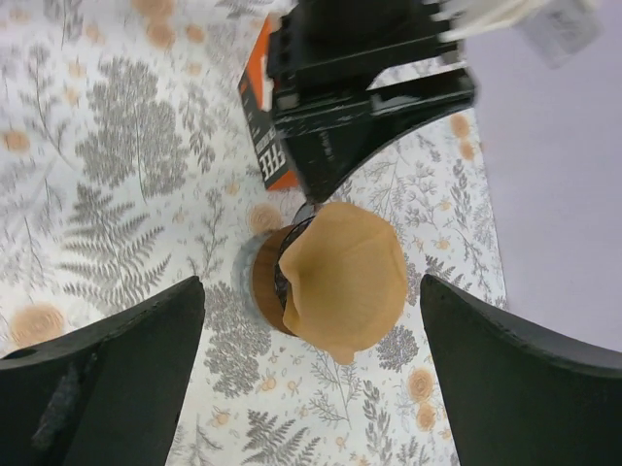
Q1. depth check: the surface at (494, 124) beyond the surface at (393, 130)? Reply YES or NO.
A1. YES.

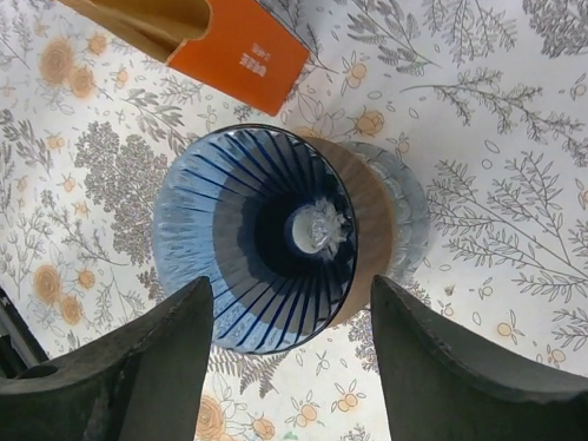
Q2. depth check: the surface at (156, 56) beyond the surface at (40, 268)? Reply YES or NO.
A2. NO.

